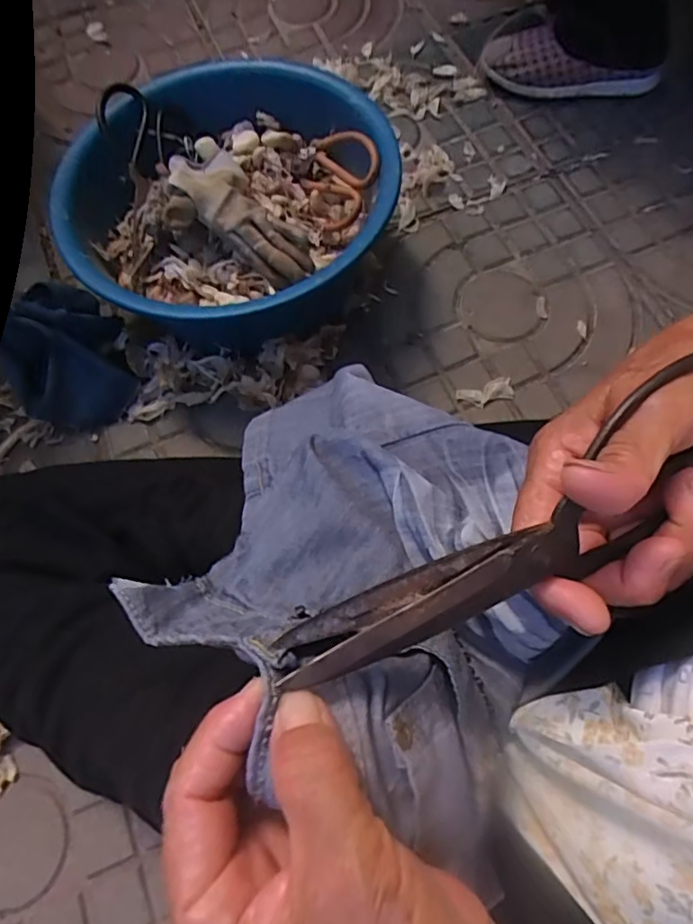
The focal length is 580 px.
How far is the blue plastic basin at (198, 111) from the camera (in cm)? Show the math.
Edge pixels: (49, 200), (397, 200)
True size ≈ 37.8 cm
Size in pixels = 397 − 49 = 348 px
Distance from the camera = focal length × true size ÷ size in pixels = 580 × 37.8 ÷ 348 = 63.0 cm
